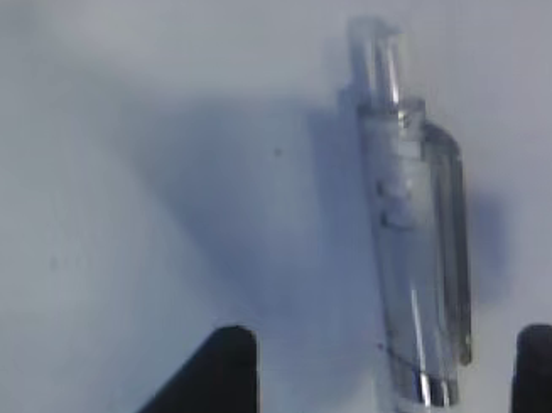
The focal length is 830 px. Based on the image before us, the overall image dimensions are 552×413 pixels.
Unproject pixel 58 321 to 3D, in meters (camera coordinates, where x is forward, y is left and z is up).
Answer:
(0.142, 0.035, -0.019)

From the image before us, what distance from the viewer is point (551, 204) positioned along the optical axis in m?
0.13

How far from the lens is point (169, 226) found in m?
0.14

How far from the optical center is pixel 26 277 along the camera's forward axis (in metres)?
0.14

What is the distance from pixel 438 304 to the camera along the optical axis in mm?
131

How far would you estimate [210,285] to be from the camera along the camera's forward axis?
13.9 centimetres

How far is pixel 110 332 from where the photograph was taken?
0.14m

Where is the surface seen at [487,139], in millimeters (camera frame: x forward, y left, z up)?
(129, -33, 11)

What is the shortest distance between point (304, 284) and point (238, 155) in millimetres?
24

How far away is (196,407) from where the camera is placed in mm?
96

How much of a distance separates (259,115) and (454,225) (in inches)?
1.38

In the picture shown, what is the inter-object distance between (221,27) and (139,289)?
0.04m

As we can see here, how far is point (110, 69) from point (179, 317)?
4.2 centimetres

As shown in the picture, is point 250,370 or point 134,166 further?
point 134,166

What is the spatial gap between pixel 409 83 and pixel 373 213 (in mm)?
21

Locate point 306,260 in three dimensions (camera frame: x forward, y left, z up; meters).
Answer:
(0.137, -0.005, -0.009)

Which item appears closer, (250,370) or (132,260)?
(250,370)

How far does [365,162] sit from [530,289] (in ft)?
0.12

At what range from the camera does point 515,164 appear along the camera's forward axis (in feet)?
0.43

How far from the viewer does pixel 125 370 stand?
0.14 metres

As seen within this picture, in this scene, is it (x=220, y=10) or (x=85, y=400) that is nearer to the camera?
(x=220, y=10)
